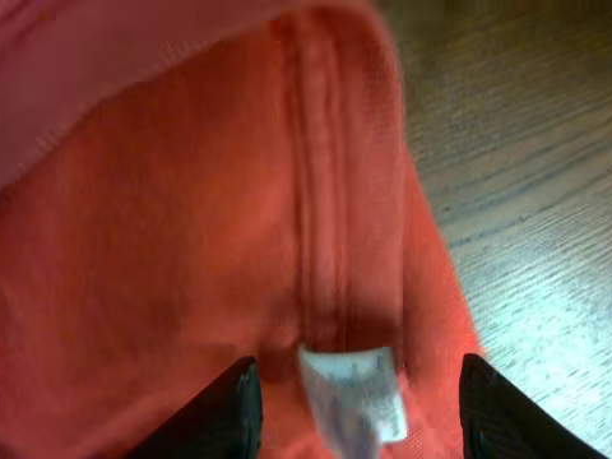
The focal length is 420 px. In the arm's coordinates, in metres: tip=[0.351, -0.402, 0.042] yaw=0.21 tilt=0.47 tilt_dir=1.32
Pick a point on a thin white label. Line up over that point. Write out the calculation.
Thin white label: at (360, 395)
Spot straight below the gripper: (331, 324)
Error right in the image ~ 0.009 m
Error up in the image ~ -0.023 m
Image right, in the arm's axes = (cos(yaw), sin(yaw)) = (cos(0.21), sin(0.21)) = (0.978, 0.208)
Image up, in the arm's axes = (-sin(yaw), cos(yaw)) = (-0.208, 0.978)
Move = error right * image right + error up * image up = 0.009 * (0.978, 0.208) + (-0.023) * (-0.208, 0.978) = (0.014, -0.021) m
Target = tip + move = (0.351, -0.402) + (0.014, -0.021) = (0.365, -0.423) m
Distance to move = sqrt(0.014**2 + (-0.021)**2) = 0.025 m
Lined up before the move (within 0.02 m)? 0.025 >= 0.02, so no
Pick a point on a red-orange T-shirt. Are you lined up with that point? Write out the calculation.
Red-orange T-shirt: at (145, 254)
Spot straight below the gripper: (331, 324)
Error right in the image ~ -0.057 m
Error up in the image ~ 0.023 m
Image right, in the arm's axes = (cos(yaw), sin(yaw)) = (cos(0.21), sin(0.21)) = (0.978, 0.208)
Image up, in the arm's axes = (-sin(yaw), cos(yaw)) = (-0.208, 0.978)
Move = error right * image right + error up * image up = -0.057 * (0.978, 0.208) + 0.023 * (-0.208, 0.978) = (-0.061, 0.011) m
Target = tip + move = (0.351, -0.402) + (-0.061, 0.011) = (0.290, -0.391) m
Distance to move = sqrt((-0.061)**2 + 0.011**2) = 0.062 m
Lined up (within 0.02 m)? 0.062 >= 0.02, so no
